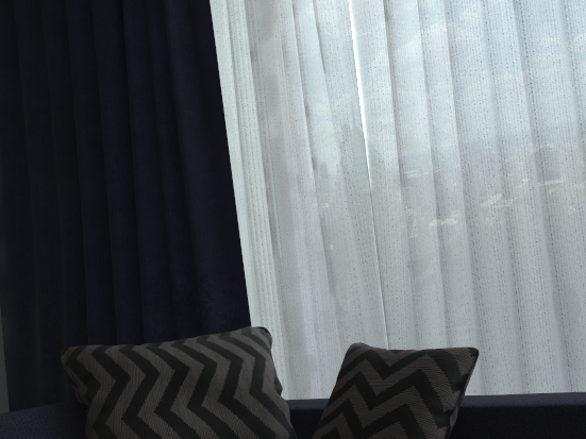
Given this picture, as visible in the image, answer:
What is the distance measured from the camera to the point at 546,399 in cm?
215

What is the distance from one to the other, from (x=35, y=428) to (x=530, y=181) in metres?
1.59

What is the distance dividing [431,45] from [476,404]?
4.31 feet

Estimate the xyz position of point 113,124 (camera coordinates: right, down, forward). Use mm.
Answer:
(-747, -396, 3985)

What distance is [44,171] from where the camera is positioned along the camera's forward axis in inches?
172

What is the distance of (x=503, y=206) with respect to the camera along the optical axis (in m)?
2.89

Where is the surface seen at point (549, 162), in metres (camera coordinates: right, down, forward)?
(0.77, -0.17, 2.76)

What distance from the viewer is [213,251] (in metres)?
3.66

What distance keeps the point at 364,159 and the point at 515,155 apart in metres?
0.57

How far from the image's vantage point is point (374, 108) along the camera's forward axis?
126 inches

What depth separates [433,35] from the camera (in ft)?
10.1

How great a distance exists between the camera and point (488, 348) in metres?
2.91

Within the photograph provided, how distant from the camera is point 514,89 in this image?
2.90 m

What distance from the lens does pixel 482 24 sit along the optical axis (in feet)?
9.64

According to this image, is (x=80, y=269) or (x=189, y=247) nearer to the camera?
(x=189, y=247)

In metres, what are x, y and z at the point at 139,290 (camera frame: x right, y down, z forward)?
(-0.64, 0.30, 3.98)

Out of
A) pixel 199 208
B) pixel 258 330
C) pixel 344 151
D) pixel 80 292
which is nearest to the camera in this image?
pixel 258 330

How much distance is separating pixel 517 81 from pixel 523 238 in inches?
19.5

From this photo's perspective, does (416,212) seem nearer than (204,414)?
No

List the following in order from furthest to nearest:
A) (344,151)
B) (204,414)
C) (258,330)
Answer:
(344,151)
(258,330)
(204,414)

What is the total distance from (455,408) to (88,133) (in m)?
2.45

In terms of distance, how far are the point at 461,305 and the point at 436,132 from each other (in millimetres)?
571
